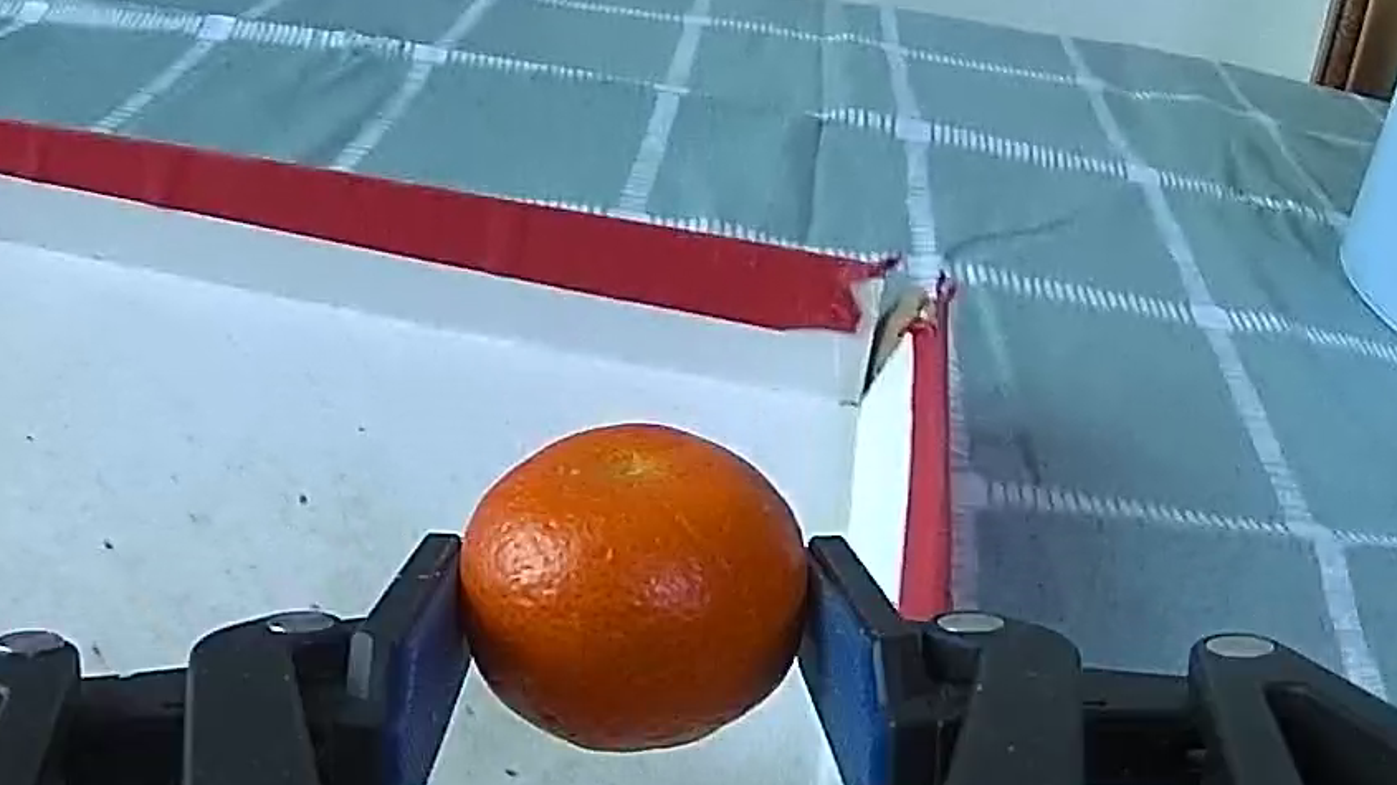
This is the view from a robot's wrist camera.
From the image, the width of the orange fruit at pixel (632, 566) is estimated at 4 centimetres.
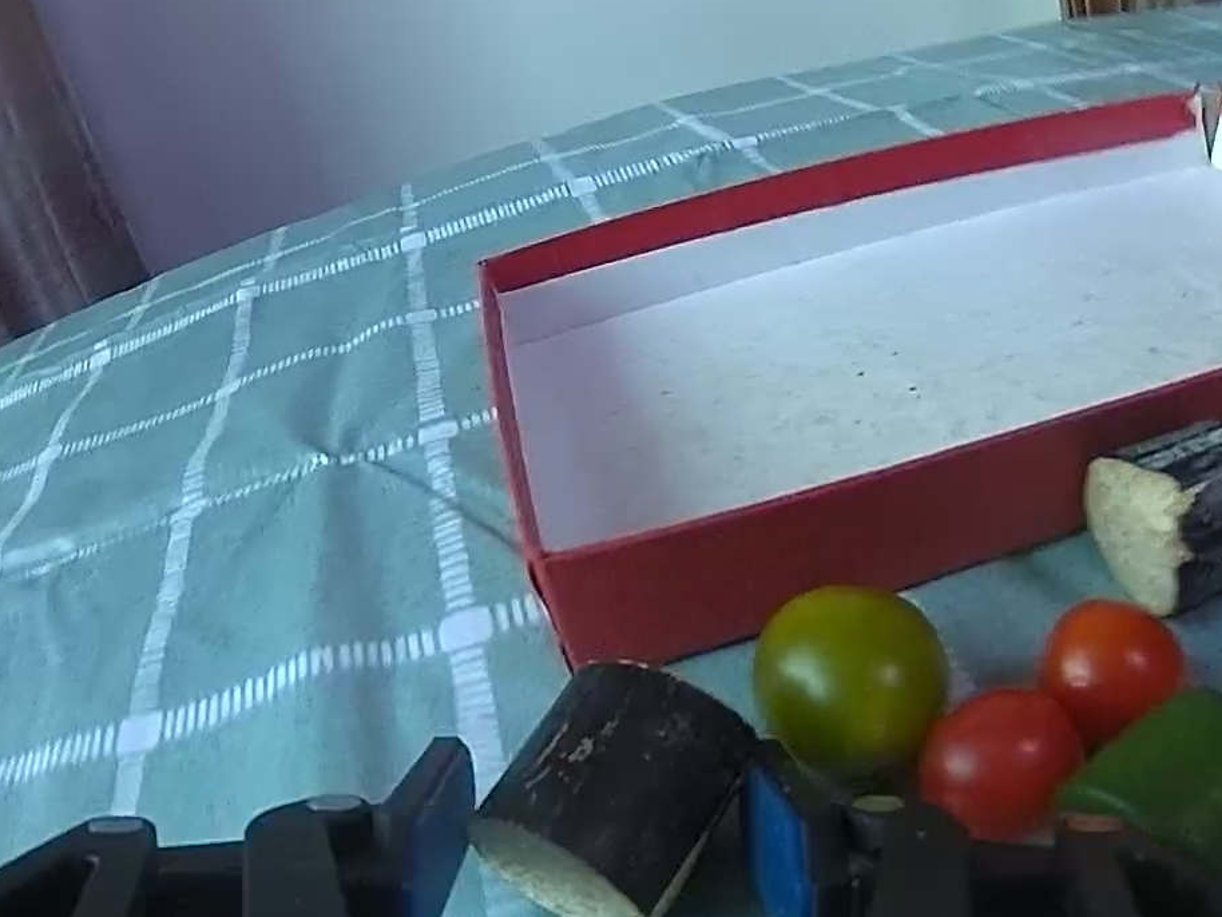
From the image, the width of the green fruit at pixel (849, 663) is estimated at 3 centimetres.
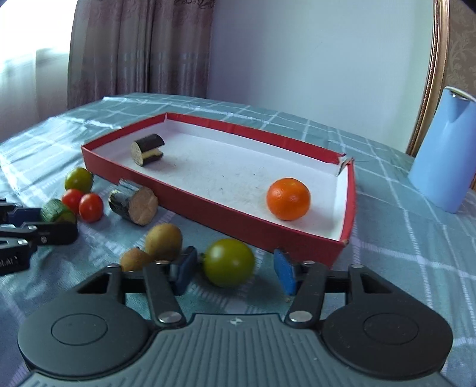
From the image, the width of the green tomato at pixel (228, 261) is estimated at 3 centimetres.
